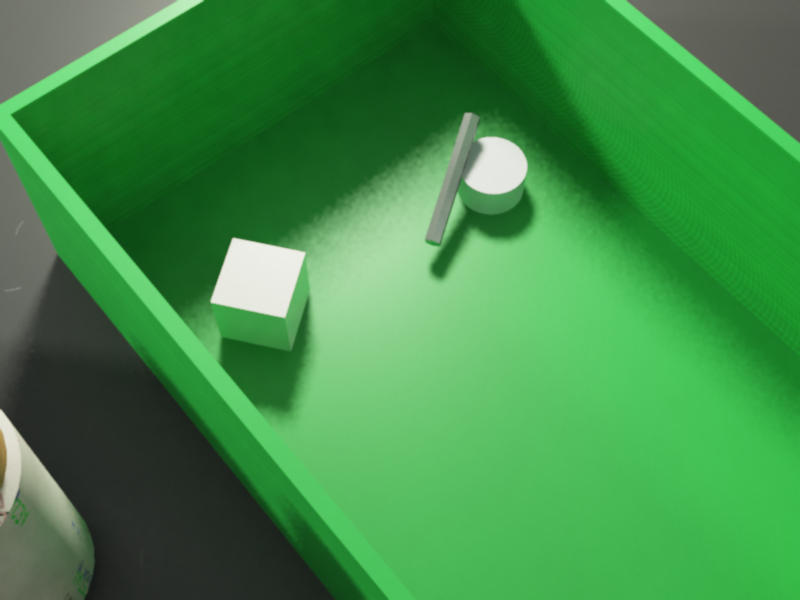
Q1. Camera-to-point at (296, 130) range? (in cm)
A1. 65.2 centimeters

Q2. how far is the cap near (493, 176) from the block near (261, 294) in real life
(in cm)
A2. 14.1 centimeters

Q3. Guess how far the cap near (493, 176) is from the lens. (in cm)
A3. 61.3 centimeters

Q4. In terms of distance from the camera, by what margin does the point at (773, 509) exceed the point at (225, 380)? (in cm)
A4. 9.7 centimeters

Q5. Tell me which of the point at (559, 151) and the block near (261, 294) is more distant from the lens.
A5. the point at (559, 151)

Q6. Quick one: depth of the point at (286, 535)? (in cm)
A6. 53.8 centimeters

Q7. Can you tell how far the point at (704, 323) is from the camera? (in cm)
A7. 59.5 centimeters

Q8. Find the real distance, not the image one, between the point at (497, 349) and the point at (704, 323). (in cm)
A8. 10.6 centimeters

